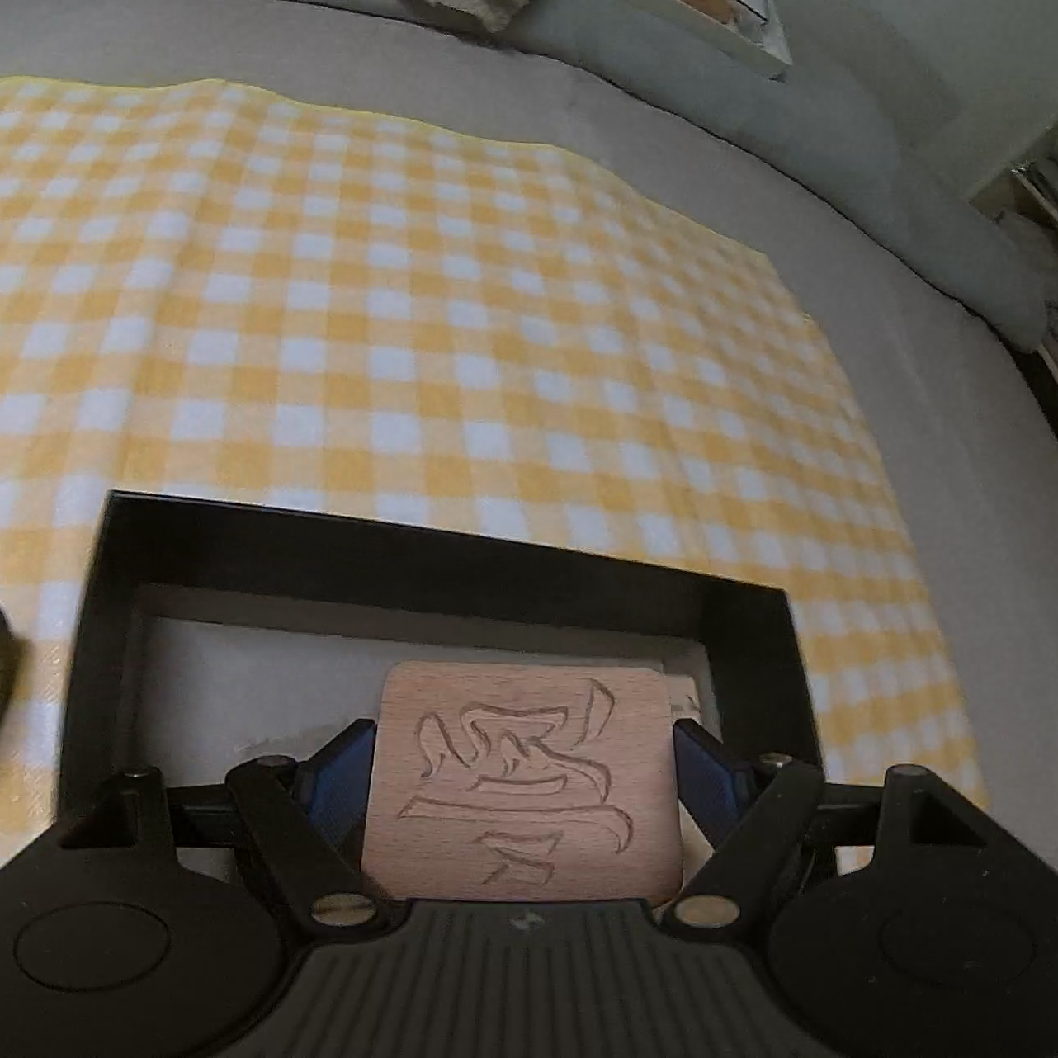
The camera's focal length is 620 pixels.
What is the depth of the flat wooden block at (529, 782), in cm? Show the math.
True size ~ 6.9 cm
Edge pixels: (370, 778), (675, 787)
Size in the image = sqrt((675 - 370)**2 + (787 - 778)**2) = 305 px
Depth = focal length * true size / size in the image = 620 * 6.9 / 305 = 14.0 cm
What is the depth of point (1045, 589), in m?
0.542
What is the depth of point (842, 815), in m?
0.093
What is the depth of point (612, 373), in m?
0.308
